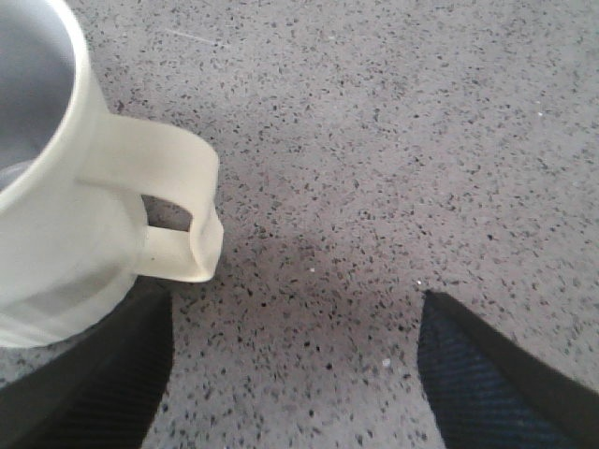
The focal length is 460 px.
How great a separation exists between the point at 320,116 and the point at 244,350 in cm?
11.2

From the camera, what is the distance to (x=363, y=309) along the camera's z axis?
0.595 ft

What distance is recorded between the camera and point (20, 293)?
4.34 inches

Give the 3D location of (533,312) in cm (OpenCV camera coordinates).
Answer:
(9.7, 4.1, 19.0)

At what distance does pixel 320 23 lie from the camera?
9.50 inches

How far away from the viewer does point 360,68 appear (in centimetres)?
23.3

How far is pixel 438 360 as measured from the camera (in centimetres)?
10.5

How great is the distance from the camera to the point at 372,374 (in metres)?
0.171

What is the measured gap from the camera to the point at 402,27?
0.811ft

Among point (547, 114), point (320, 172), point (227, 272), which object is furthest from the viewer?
point (547, 114)

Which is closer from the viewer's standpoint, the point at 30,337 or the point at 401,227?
the point at 30,337

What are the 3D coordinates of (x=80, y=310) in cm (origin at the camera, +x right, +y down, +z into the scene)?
(-7.1, 3.2, 15.2)

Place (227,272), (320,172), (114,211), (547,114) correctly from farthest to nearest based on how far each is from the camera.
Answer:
(547,114) → (320,172) → (227,272) → (114,211)

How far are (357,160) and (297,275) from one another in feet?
0.203

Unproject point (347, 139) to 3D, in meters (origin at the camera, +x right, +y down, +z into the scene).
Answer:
(0.024, -0.034, 0.214)

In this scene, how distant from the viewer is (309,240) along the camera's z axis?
19.1cm

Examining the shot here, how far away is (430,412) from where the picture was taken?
0.553 ft

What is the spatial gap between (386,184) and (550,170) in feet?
0.271

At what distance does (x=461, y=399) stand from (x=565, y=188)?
0.534 feet

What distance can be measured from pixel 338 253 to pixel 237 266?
0.042 metres

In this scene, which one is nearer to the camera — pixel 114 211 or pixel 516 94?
pixel 114 211

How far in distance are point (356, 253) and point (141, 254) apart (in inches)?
3.32
